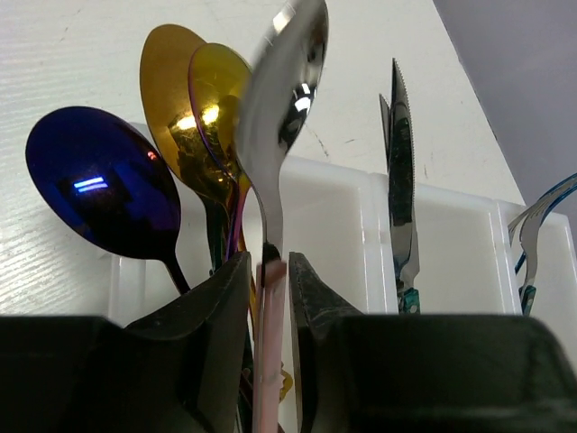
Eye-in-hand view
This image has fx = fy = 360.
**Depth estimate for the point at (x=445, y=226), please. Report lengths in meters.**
0.247

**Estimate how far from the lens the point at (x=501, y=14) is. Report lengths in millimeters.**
440

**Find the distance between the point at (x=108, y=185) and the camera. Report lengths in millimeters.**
111

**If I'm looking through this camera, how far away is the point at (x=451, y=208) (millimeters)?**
227

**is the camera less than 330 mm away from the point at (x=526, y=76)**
No.

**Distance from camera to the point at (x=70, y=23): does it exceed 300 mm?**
No.

